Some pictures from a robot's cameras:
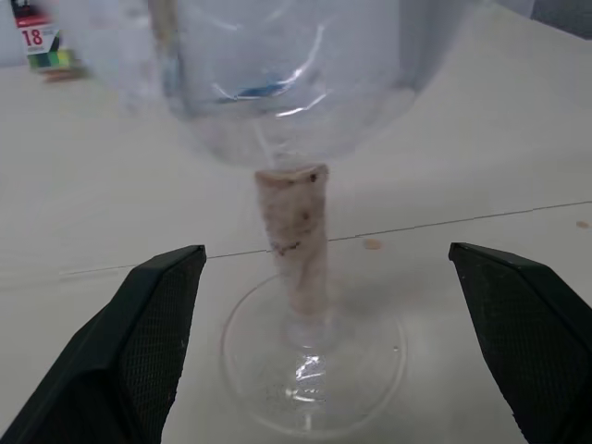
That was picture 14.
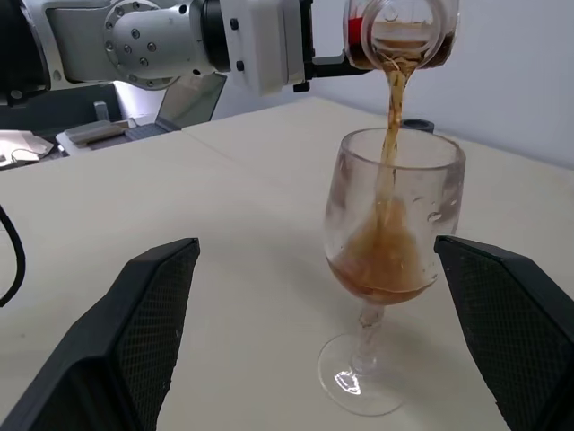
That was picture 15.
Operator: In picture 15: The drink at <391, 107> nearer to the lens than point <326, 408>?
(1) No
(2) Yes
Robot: 2
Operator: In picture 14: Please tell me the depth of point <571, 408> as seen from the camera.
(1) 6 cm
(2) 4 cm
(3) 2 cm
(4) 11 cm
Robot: 1
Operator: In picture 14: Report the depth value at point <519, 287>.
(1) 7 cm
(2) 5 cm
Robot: 1
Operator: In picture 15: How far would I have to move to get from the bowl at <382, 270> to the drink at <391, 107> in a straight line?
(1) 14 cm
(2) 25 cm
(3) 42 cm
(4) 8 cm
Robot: 4
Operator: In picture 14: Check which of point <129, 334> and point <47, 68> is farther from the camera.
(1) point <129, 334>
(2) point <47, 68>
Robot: 2
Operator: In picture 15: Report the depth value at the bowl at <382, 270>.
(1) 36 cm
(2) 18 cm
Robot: 2
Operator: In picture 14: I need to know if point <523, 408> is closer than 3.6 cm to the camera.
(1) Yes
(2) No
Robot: 2
